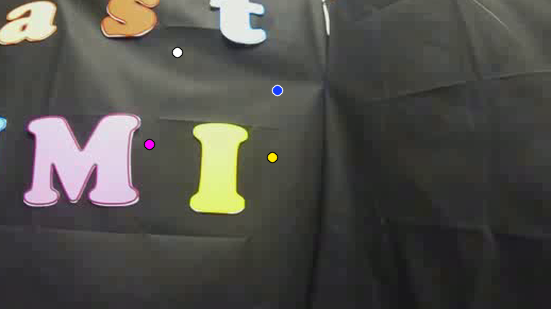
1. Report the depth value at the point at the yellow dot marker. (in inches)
About 43.4 in.
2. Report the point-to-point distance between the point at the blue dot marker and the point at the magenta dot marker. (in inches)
About 18.4 in.
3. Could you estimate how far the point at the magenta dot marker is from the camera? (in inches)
About 39.0 in.
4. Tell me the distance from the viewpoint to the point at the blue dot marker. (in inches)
About 46.0 in.
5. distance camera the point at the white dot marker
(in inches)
About 43.0 in.
